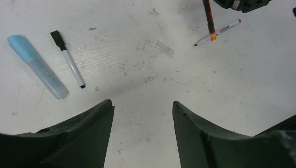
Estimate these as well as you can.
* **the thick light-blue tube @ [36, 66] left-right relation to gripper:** left
